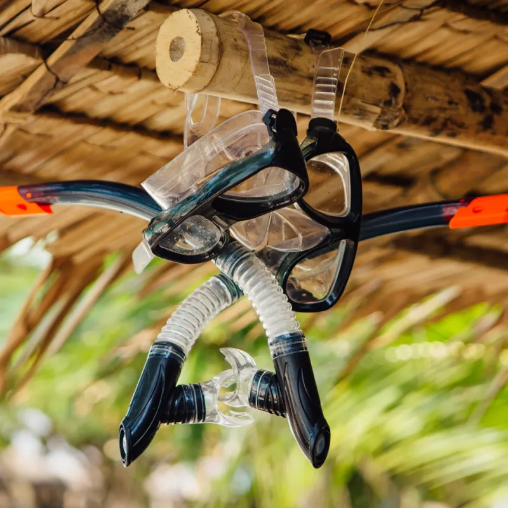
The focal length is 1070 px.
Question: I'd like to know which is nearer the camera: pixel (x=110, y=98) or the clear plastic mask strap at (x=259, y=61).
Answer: The clear plastic mask strap at (x=259, y=61) is in front.

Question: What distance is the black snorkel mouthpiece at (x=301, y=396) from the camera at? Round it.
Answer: Roughly 0.94 m from the viewpoint.

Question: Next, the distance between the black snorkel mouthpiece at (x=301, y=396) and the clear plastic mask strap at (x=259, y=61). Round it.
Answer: That's roughly 0.31 m.

